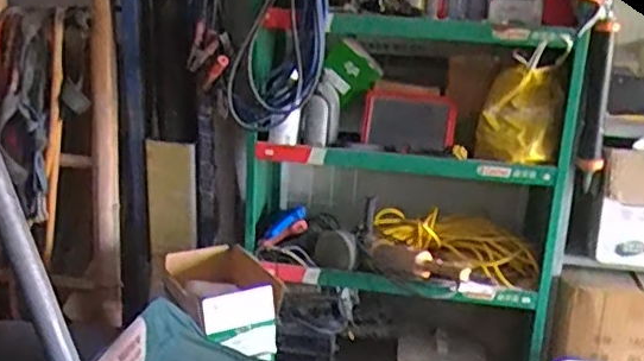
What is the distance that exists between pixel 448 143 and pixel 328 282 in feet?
1.768

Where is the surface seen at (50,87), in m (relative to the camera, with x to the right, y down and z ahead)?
(-0.796, -0.273, 2.004)

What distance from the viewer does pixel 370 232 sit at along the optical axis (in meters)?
2.104

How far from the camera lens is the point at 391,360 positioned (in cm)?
218.3

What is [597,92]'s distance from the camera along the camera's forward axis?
174.6 cm

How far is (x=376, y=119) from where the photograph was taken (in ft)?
6.371

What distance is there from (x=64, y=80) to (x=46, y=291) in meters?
1.373

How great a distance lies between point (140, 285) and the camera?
7.499 feet

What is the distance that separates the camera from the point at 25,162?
1986 millimetres

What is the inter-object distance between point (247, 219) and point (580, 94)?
100.7 centimetres

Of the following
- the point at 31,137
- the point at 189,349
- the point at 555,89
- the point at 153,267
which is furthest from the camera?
the point at 153,267

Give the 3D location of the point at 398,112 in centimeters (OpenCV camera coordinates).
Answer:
(21.7, -19.3, 192.6)

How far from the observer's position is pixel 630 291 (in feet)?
6.145

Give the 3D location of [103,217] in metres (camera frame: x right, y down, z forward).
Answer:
(-0.676, 0.116, 2.119)

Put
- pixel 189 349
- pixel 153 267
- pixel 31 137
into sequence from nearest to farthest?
pixel 189 349 → pixel 31 137 → pixel 153 267

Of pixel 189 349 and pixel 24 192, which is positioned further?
pixel 24 192

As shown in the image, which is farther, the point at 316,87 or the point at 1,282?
the point at 1,282

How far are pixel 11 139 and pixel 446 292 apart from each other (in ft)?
4.339

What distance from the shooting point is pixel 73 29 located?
78.03 inches

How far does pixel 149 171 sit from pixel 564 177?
1.207 metres

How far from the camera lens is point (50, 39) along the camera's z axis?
1.968 m

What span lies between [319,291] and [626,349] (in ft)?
2.891

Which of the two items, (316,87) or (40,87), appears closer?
(316,87)
